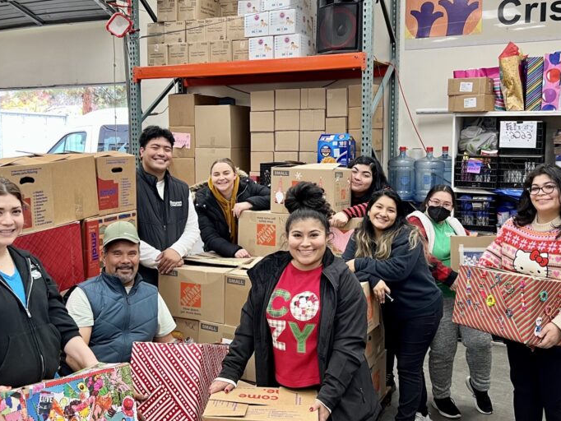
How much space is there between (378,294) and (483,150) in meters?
2.54

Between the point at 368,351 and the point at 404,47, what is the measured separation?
11.5ft

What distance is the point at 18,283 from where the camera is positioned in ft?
6.52

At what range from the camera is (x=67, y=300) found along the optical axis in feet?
8.64

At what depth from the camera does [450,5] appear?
18.0ft

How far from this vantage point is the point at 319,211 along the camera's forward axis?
2345 millimetres

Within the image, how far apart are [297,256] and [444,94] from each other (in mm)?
3848

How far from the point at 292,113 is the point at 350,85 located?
22.7 inches

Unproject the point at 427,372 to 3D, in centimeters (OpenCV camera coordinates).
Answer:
(100, 111, 421)

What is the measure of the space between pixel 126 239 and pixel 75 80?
17.2 ft

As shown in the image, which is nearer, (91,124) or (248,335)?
(248,335)

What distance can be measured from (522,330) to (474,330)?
0.89 m

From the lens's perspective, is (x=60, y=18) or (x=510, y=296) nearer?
(x=510, y=296)

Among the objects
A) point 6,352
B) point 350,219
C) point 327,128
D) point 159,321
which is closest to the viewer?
point 6,352

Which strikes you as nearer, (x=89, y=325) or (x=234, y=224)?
(x=89, y=325)

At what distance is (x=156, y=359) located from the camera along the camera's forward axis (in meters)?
2.51

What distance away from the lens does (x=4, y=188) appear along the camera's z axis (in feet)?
6.41

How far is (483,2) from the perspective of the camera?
535 centimetres

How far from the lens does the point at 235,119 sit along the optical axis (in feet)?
18.8

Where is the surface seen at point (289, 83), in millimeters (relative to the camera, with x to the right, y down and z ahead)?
(86, -1283, 6122)

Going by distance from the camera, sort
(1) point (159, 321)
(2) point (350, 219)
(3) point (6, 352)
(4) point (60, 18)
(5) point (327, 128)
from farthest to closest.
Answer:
(4) point (60, 18)
(5) point (327, 128)
(2) point (350, 219)
(1) point (159, 321)
(3) point (6, 352)

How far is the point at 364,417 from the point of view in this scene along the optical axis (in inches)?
85.2

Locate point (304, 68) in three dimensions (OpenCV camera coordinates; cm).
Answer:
(20, -117, 500)
